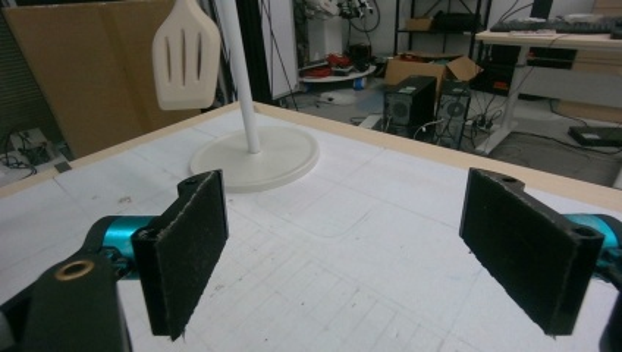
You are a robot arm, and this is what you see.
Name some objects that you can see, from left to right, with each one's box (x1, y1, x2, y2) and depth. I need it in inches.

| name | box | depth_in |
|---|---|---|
| white desk | [0, 104, 622, 352] | 12.9 |
| cardboard box | [3, 0, 200, 157] | 63.3 |
| beige slotted spatula | [153, 0, 220, 110] | 12.0 |
| white utensil stand | [191, 0, 318, 192] | 19.7 |
| black computer tower | [383, 76, 436, 141] | 67.2 |
| cardboard box | [384, 51, 481, 94] | 94.0 |
| cardboard box | [405, 18, 433, 31] | 118.5 |
| black computer tower | [436, 79, 471, 150] | 65.4 |
| white desk | [475, 31, 622, 154] | 61.4 |
| computer keyboard | [490, 18, 622, 34] | 48.4 |

